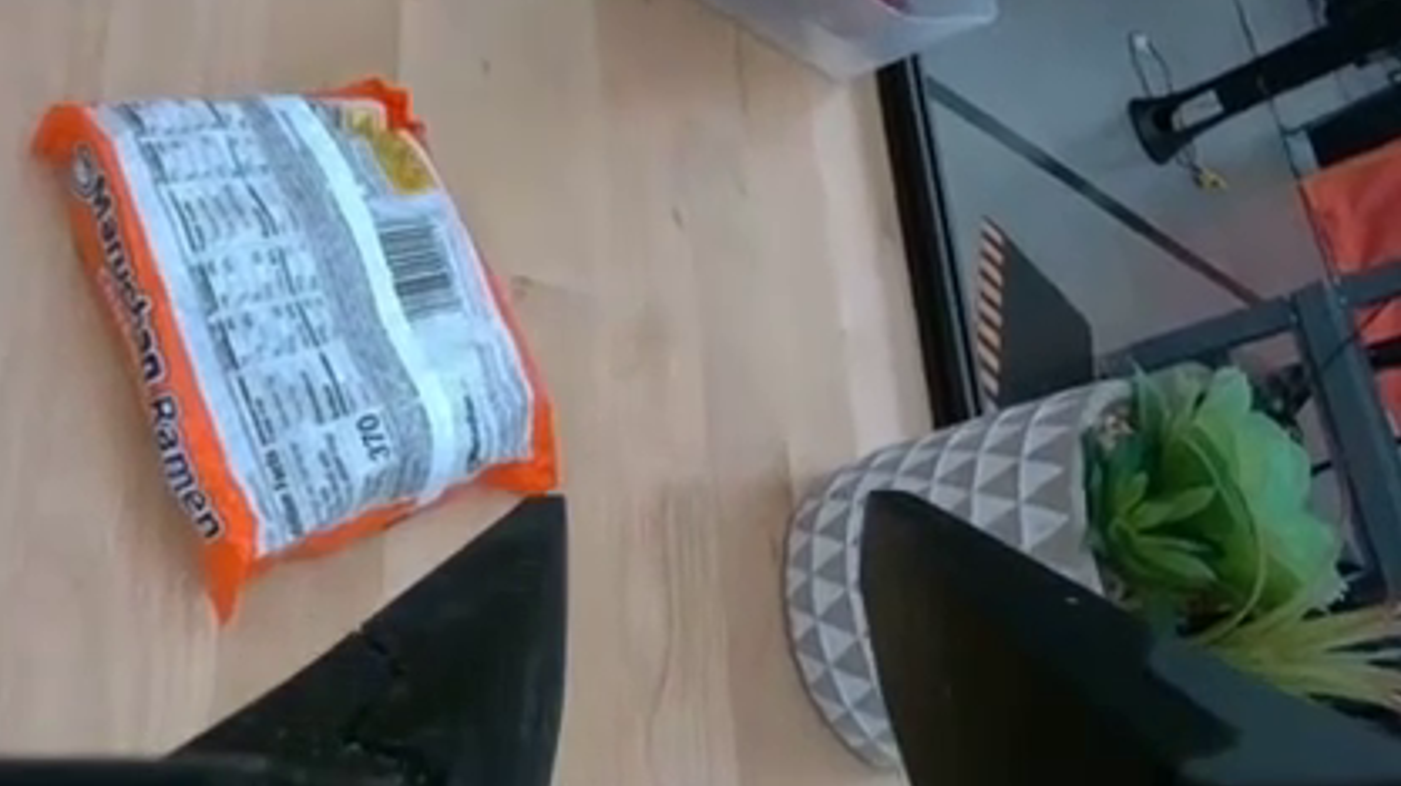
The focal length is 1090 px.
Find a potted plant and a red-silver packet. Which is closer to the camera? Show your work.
Potted plant: pixel (1026, 485), depth ≈ 35.0 cm
Red-silver packet: pixel (297, 344), depth ≈ 28.0 cm
Depths: 28.0 < 35.0
Answer: red-silver packet
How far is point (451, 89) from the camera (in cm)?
38.7
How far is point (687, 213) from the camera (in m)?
0.455
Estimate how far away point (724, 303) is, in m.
0.451
